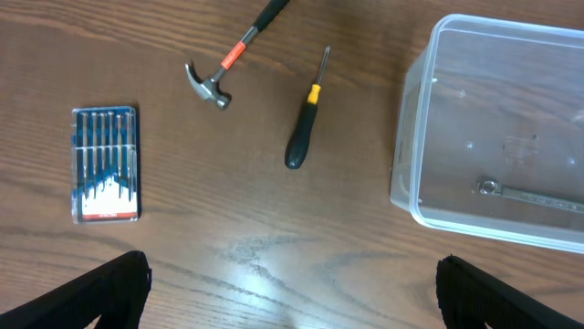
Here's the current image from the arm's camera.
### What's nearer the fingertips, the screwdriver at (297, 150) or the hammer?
In the comparison of the screwdriver at (297, 150) and the hammer, the gripper's nearest is the screwdriver.

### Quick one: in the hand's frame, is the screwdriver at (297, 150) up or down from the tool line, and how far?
In the end effector's frame, the vertical correction needed to align with the screwdriver at (297, 150) is 60 millimeters down.

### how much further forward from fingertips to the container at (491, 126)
Projected onto the approach axis, the distance from the fingertips to the container at (491, 126) comes to 259 millimeters.

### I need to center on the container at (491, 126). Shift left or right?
Relative to the gripper, the container at (491, 126) is on the right.

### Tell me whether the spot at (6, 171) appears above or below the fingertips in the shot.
The spot at (6, 171) appears above the fingertips in the shot.

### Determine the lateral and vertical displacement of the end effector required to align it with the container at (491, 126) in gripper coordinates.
The sideways and vertical offset from the gripper's axis to the container at (491, 126) is 231 millimeters right and 39 millimeters down.

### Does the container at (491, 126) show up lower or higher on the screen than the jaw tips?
The container at (491, 126) is higher in the 2D image.

